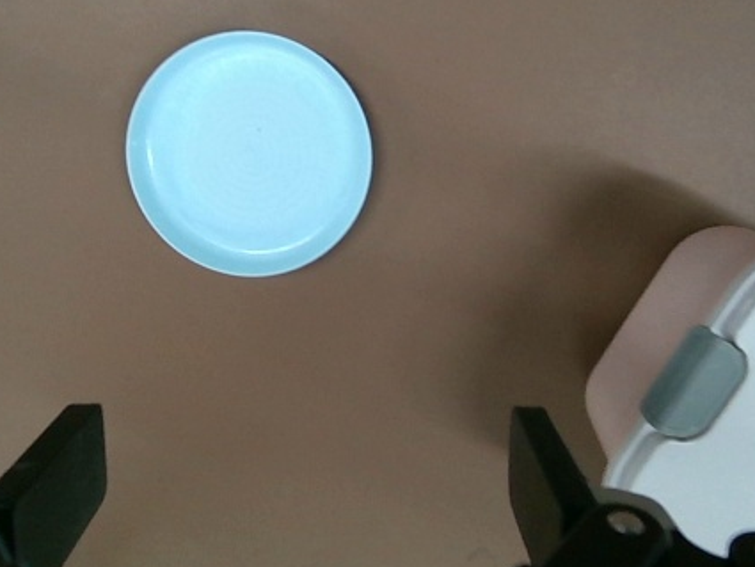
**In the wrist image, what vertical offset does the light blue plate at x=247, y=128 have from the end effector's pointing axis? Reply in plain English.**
The vertical component of the light blue plate at x=247, y=128's offset from the gripper axis, in the wrist image, is 2.9 in up.

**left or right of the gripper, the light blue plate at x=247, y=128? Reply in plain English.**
To reach the light blue plate at x=247, y=128, the hand has to go left.

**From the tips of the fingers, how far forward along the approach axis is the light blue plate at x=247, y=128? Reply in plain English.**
Moving straight along its axis, the tool tip reaches the level of the light blue plate at x=247, y=128 after 14.7 in.

